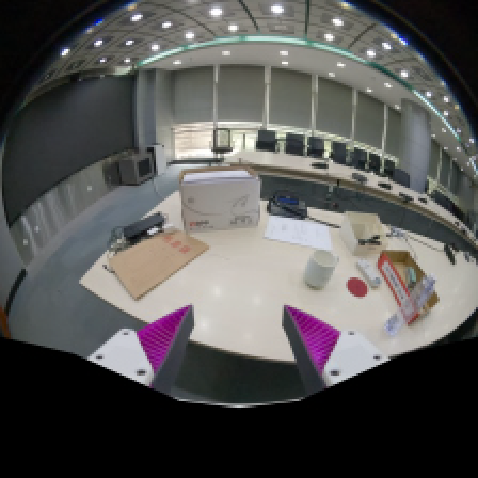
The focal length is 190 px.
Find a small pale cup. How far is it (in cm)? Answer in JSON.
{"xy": [319, 269], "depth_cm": 50.1}
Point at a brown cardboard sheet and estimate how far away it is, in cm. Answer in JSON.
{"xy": [154, 261], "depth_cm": 61.6}
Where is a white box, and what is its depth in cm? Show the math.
Position in the image: (220, 201)
Opposite edges: (183, 201), (259, 195)
Apparent size = √((259 - 183)² + (201 - 195)²) = 76 px
Physical size ≈ 30.3 cm
Distance = focal length · physical size / apparent size = 190 · 30.3 / 76 = 75.8 cm
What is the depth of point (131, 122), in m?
3.052
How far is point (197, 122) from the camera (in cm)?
434.4
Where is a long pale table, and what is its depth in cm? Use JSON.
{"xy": [235, 289], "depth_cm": 54.4}
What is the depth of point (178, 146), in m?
4.736
